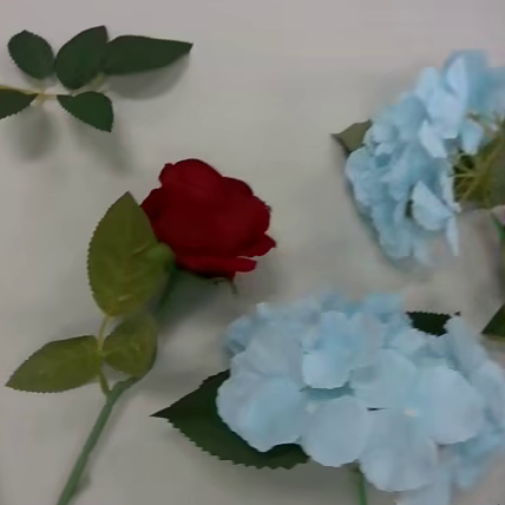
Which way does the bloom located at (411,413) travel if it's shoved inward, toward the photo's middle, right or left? left
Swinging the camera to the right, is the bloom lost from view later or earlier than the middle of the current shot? later
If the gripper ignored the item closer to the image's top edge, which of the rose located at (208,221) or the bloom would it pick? the bloom
